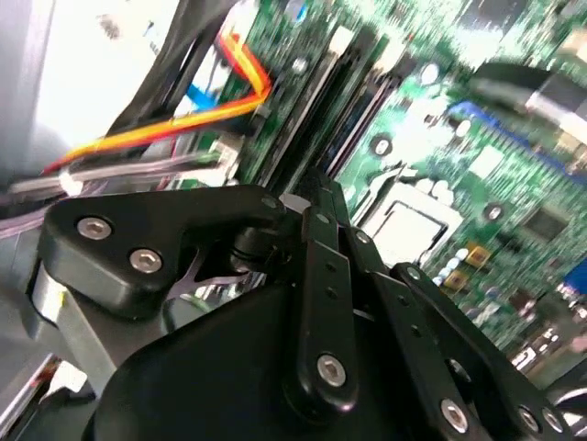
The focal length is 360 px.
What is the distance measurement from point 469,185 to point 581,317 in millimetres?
110

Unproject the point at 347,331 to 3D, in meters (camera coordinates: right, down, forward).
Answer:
(0.011, 0.024, 0.076)

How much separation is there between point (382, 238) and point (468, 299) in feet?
0.250

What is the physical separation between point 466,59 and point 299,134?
0.082 m

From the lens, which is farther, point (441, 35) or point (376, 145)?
point (376, 145)

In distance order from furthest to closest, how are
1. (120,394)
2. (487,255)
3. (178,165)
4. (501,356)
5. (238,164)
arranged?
(487,255) > (238,164) > (178,165) > (501,356) > (120,394)

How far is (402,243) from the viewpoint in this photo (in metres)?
0.200

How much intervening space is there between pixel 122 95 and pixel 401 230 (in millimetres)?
163

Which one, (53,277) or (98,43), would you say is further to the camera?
(98,43)

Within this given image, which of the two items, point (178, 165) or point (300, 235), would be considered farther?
point (178, 165)

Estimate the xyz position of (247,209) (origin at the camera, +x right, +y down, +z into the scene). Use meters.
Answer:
(-0.013, -0.003, 0.109)

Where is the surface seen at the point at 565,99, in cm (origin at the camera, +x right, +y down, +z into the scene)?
(7.9, -3.4, 10.3)

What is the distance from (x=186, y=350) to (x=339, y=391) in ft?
0.090

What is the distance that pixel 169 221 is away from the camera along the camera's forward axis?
88 mm

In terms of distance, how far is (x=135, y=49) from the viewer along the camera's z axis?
12.4 cm

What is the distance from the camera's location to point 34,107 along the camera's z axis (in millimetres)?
191

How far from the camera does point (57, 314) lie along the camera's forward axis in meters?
0.077

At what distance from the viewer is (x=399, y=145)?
18.1cm

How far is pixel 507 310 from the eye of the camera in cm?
22.8

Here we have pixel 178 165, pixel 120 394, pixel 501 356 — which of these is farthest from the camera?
pixel 178 165

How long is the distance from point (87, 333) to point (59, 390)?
0.154 meters

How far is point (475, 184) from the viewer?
7.45 inches

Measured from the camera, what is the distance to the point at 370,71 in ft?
0.506
